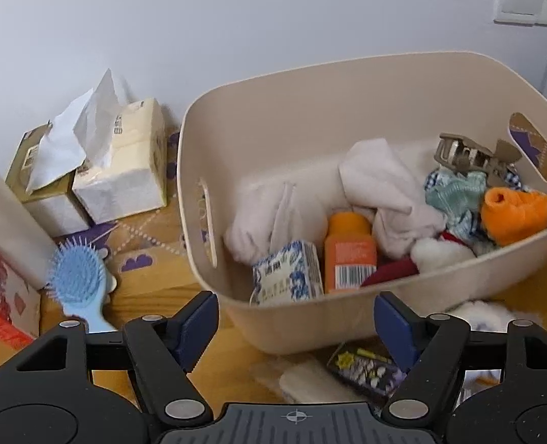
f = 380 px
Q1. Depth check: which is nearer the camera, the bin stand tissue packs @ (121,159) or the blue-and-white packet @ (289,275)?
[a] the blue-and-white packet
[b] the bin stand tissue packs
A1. a

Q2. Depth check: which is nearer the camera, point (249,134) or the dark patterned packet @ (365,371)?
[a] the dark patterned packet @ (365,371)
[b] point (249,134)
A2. a

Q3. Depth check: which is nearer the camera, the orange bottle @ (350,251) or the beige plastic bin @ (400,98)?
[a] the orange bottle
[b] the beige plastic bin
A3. a

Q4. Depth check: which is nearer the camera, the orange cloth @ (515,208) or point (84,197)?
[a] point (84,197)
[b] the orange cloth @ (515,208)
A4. b

